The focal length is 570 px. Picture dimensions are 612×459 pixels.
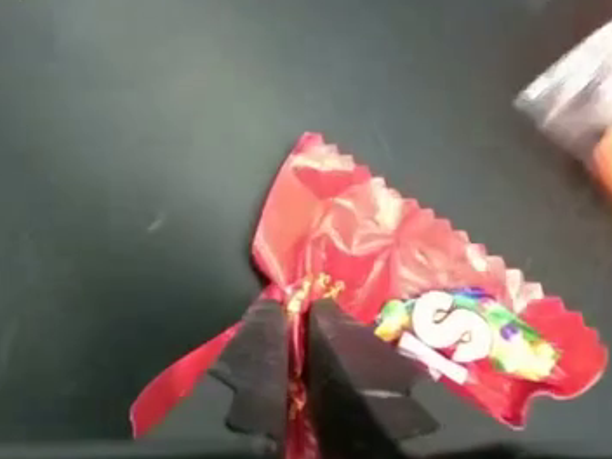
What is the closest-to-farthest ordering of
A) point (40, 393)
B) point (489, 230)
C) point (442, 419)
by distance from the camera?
point (442, 419), point (40, 393), point (489, 230)

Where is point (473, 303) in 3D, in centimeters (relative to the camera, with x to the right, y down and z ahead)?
(3.3, 1.5, 11.6)

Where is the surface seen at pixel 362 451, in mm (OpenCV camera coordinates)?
(7, 29, 74)

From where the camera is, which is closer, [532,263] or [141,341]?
[141,341]

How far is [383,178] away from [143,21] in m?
0.060

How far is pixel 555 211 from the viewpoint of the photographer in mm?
130

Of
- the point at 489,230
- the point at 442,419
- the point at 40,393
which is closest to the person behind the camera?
the point at 442,419

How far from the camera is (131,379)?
0.348ft

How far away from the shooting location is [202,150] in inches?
4.47

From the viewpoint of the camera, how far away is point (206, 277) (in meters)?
0.111

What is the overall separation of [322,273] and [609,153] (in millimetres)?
73

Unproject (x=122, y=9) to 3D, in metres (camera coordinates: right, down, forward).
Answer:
(-0.038, -0.045, 0.113)

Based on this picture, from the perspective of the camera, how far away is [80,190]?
0.107 metres

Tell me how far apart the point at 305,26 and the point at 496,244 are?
0.062 meters

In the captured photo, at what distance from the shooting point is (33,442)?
10.1cm

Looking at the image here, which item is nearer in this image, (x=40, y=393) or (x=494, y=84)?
(x=40, y=393)

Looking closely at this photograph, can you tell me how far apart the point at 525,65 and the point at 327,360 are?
3.41 inches

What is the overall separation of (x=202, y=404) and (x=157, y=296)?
0.048 meters

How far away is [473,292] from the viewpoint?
117 mm

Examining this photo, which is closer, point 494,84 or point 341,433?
point 341,433

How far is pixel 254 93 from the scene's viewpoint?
11.7cm

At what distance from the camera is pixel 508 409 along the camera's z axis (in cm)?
11.2
